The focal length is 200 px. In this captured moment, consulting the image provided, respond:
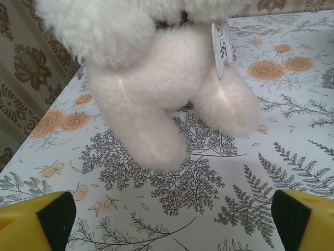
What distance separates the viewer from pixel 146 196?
17.1cm

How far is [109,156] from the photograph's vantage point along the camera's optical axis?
204 mm

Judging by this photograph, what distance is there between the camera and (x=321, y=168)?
16.2cm

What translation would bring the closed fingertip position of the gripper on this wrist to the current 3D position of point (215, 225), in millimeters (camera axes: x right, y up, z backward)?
(33, -39, -55)

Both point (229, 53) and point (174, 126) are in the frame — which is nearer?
point (229, 53)

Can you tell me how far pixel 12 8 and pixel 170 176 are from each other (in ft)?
1.06

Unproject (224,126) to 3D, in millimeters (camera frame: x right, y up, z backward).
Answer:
(49, 0, -182)

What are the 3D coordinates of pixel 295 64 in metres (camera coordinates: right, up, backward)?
(0.156, 0.075, -0.248)

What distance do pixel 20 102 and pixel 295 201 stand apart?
0.36m

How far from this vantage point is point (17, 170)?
0.21 meters

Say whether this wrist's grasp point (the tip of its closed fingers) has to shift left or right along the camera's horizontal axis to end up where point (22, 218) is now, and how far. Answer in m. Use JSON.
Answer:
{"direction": "left", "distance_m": 0.050}

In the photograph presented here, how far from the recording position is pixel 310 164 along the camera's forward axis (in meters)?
0.17

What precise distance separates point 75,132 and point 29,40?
0.632 feet

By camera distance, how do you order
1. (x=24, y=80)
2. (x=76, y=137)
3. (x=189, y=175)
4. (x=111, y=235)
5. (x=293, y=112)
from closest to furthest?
1. (x=111, y=235)
2. (x=189, y=175)
3. (x=293, y=112)
4. (x=76, y=137)
5. (x=24, y=80)

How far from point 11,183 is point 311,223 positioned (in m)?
0.25

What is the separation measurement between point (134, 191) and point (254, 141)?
0.12 metres

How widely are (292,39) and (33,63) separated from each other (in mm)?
392

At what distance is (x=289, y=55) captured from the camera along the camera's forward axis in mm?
262

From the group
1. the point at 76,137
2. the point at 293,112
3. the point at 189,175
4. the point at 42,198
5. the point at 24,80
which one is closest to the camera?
the point at 42,198

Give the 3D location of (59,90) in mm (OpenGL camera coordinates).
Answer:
(-202, 64, -371)

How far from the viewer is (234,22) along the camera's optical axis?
13.52 inches

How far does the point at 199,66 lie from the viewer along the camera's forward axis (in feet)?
0.45

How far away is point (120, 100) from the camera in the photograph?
144 millimetres

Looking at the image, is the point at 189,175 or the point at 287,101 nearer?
the point at 189,175

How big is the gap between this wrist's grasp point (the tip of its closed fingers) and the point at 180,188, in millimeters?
80

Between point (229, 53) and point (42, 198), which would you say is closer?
point (42, 198)

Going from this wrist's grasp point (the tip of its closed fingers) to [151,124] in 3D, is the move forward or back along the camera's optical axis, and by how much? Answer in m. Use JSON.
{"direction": "forward", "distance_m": 0.068}
